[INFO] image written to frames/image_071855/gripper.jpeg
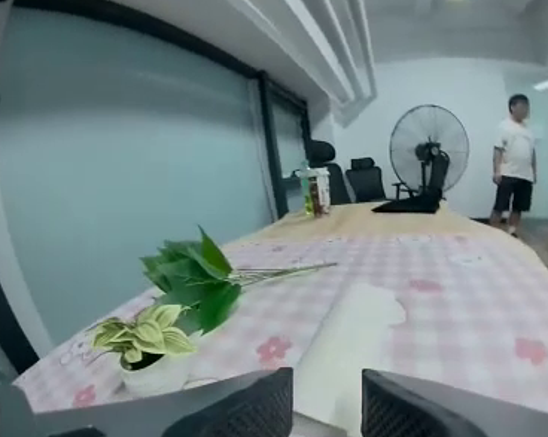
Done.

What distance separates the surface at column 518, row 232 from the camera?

71.3 inches.

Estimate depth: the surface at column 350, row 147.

123.8 inches.

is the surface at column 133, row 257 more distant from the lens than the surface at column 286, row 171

Nope.

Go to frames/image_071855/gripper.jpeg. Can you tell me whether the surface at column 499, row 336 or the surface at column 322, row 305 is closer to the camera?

The surface at column 499, row 336.

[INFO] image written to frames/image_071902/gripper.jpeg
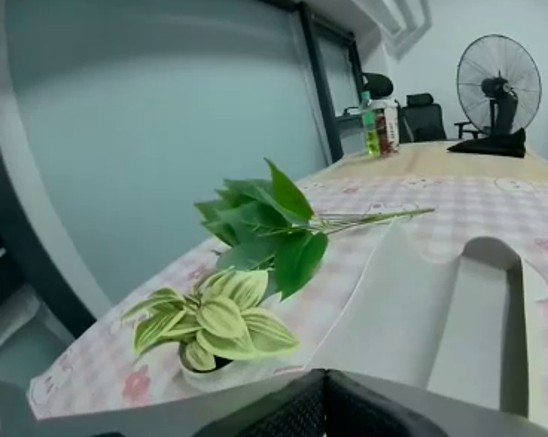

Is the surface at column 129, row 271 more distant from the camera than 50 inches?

Nope.

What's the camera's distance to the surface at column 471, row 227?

7.9 inches.

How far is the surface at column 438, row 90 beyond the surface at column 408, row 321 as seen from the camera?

81.8 inches.

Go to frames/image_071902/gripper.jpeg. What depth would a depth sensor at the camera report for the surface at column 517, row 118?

42.5 inches.

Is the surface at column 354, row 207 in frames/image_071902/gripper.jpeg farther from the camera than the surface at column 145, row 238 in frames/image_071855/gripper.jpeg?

Nope.

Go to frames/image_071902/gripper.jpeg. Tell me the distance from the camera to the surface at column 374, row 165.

24.4 inches.

